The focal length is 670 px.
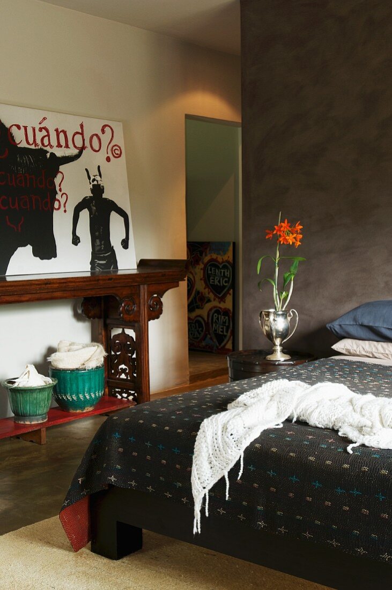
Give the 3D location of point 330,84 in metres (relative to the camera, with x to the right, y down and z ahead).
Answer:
(0.73, -1.14, 3.64)

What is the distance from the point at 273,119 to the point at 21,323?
1890 millimetres

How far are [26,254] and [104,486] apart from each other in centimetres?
205

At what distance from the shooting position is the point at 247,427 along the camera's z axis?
186cm

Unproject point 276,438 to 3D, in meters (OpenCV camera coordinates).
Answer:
(0.22, 0.39, 1.81)

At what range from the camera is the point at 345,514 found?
5.31 feet

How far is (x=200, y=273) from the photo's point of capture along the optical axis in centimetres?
631

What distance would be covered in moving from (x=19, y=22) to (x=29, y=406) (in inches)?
86.6

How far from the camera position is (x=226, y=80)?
5.22 metres

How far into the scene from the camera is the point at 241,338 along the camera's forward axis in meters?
6.07

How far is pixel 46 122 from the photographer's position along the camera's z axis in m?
4.02

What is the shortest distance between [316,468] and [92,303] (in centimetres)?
275

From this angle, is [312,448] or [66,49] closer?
[312,448]

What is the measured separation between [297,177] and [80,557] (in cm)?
240

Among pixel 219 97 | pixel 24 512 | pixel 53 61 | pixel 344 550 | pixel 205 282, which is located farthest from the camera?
pixel 205 282

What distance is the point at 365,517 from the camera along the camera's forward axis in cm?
158

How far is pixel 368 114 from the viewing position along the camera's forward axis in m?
3.52

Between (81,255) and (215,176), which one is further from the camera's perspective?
(215,176)

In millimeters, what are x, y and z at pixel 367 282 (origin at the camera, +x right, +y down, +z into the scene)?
(910, -64, 3564)

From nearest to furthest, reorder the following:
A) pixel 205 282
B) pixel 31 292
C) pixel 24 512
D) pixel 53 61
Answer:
1. pixel 24 512
2. pixel 31 292
3. pixel 53 61
4. pixel 205 282

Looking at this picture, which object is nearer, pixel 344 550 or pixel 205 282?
pixel 344 550

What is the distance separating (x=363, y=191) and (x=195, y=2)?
5.21 ft

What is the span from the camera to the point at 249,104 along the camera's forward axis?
3984mm
